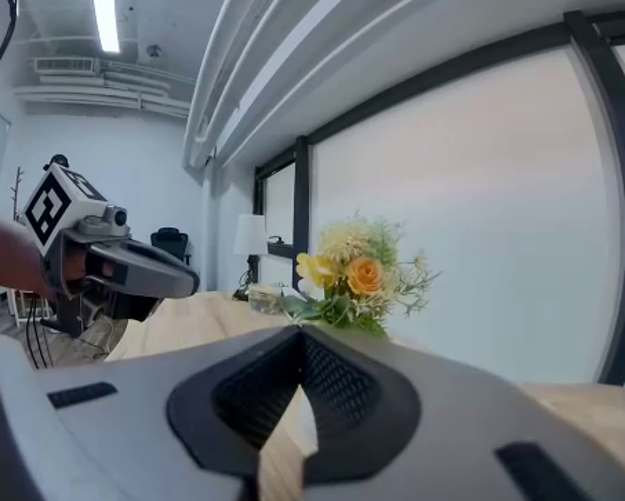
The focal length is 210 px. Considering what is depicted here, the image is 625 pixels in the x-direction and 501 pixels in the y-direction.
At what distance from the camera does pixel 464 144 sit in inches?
25.01

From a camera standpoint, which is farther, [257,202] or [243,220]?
[257,202]

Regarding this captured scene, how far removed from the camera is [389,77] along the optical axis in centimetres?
72.8

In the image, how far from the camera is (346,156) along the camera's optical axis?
1.130 meters

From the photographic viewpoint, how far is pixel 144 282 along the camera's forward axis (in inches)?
5.78

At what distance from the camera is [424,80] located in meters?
0.667

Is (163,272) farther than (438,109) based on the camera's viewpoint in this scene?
No

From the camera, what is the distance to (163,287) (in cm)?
15.7

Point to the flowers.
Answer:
(352, 278)

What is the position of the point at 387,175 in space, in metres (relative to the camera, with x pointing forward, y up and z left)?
(0.932, 0.349, -0.360)

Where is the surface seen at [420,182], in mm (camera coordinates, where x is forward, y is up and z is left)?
(804, 276, -457)

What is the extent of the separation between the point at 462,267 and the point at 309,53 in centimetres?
121.2

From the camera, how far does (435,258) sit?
0.776m

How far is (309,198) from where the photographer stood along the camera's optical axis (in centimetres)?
144.1

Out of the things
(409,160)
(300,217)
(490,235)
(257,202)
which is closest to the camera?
(490,235)

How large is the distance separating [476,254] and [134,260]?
0.889 m

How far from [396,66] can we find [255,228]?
0.921 metres

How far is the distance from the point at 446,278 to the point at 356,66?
92.4cm
